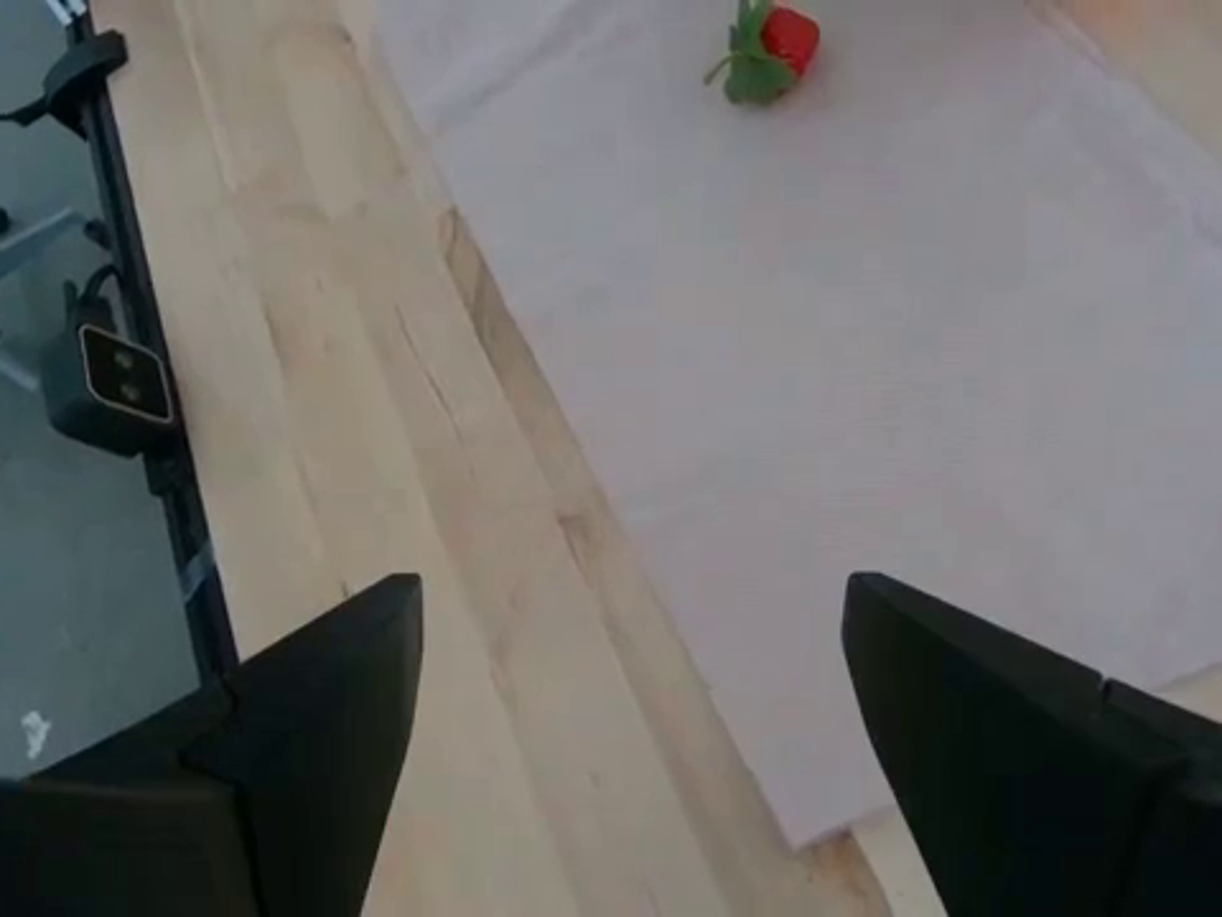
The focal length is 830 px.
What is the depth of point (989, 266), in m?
0.287
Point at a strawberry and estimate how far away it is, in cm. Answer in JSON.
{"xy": [782, 36], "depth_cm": 31.2}
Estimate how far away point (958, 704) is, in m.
0.082
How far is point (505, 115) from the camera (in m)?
0.380
